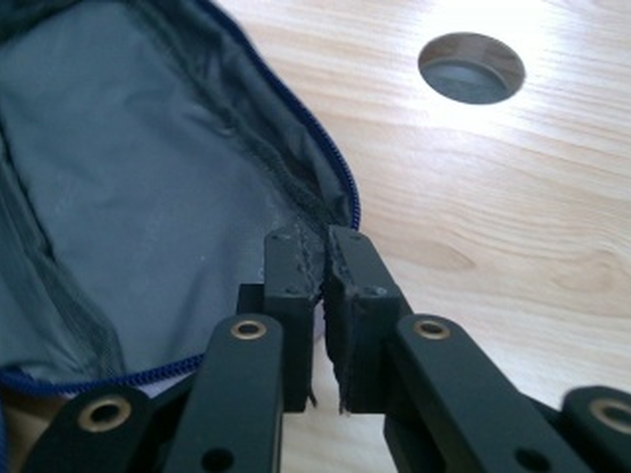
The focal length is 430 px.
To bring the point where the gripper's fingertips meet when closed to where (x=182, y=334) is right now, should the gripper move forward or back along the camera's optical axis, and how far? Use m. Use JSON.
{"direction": "forward", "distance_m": 0.042}

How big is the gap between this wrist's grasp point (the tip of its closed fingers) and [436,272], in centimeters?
6.9

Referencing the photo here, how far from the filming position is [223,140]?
0.195m

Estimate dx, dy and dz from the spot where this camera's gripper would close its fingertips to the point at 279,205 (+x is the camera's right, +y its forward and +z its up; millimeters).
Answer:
(-15, 68, 19)

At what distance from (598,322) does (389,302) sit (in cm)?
12.0

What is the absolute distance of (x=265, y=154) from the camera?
0.622 feet

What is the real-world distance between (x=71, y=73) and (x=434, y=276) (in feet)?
0.658

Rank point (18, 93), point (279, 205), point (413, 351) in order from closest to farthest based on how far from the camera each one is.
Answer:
point (413, 351) < point (279, 205) < point (18, 93)

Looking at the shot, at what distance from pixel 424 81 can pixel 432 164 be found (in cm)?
5.0

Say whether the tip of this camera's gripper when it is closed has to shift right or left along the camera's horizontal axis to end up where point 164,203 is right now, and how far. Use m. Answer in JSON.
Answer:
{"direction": "left", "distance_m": 0.065}

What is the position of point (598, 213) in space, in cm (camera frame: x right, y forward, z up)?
(11.0, 17.7, 0.9)

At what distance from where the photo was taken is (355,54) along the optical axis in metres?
0.218

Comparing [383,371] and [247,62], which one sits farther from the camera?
[247,62]

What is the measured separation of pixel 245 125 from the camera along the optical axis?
0.639 feet

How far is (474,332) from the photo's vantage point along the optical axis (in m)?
0.154

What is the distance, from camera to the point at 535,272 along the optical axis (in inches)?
6.49

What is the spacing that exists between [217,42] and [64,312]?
0.141m

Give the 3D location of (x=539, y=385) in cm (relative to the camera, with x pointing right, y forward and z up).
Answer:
(7.3, 14.6, -4.9)

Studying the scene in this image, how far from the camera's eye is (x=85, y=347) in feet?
0.501

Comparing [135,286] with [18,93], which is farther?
[18,93]

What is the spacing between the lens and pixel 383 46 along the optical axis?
0.222m

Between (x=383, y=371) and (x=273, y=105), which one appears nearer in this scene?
(x=383, y=371)

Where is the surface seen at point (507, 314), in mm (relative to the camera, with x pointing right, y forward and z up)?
(67, 157, -27)

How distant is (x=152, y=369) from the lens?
137 mm

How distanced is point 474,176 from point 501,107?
0.043 m

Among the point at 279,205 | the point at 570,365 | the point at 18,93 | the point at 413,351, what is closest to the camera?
the point at 413,351

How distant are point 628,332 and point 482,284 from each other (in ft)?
0.160
